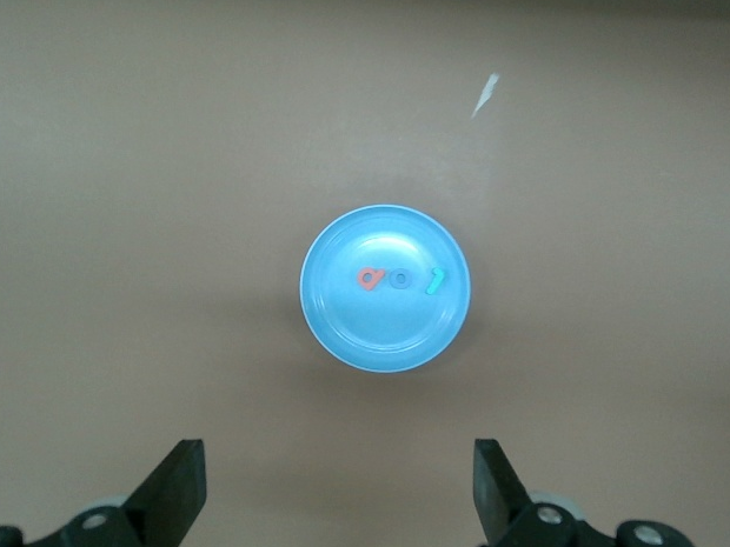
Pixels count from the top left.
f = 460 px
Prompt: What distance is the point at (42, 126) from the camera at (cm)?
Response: 55 cm

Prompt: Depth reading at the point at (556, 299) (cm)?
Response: 54 cm

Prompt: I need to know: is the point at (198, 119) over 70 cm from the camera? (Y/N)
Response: N

